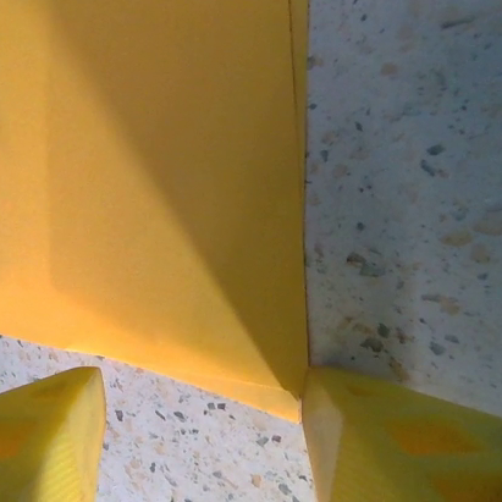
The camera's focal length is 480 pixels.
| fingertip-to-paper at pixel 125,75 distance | 6.5 cm |
